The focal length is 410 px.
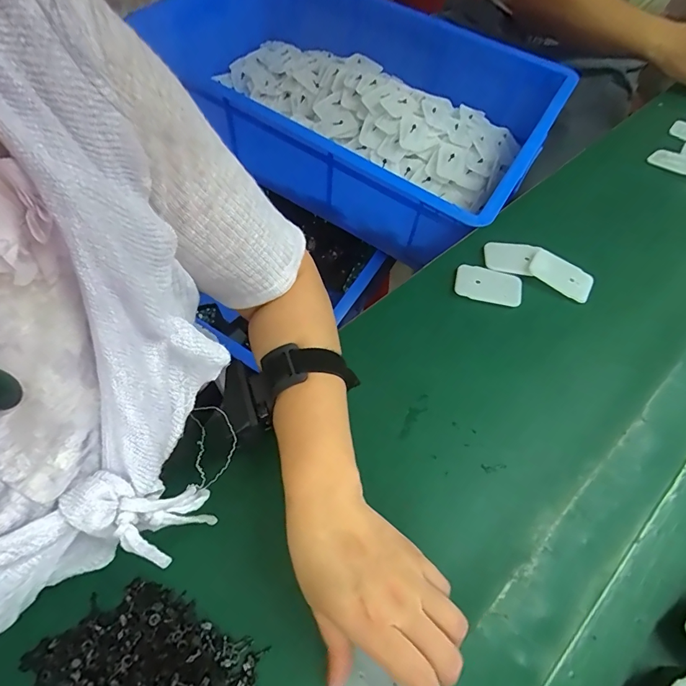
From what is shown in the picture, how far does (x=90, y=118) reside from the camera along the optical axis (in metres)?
0.175

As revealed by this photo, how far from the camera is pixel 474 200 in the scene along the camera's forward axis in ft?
2.077

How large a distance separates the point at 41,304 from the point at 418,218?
18.02 inches

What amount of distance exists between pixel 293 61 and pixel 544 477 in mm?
802

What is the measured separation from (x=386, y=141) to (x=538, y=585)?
0.596 metres

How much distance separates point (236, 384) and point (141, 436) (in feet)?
0.432

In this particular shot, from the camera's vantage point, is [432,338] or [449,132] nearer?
[432,338]

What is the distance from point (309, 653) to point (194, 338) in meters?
0.225

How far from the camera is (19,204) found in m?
0.156

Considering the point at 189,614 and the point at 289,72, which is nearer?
the point at 189,614

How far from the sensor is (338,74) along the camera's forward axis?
69.5 cm

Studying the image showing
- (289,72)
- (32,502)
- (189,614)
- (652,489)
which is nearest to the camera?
(32,502)

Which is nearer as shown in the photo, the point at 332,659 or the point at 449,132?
the point at 332,659

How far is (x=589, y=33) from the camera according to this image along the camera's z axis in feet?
2.172

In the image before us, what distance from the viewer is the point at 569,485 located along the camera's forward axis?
1.104 feet

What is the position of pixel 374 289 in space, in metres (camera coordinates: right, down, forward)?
(0.053, -0.089, 0.687)

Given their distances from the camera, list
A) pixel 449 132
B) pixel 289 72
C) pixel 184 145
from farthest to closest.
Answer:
1. pixel 289 72
2. pixel 449 132
3. pixel 184 145

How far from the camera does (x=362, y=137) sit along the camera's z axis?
0.652m

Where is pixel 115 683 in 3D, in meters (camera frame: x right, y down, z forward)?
(-0.141, 0.211, 0.255)

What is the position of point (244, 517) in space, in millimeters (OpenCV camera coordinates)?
(-75, 133, 314)

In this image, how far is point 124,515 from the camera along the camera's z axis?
20.4 cm

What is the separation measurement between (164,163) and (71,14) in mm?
64

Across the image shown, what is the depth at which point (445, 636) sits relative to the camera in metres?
0.240
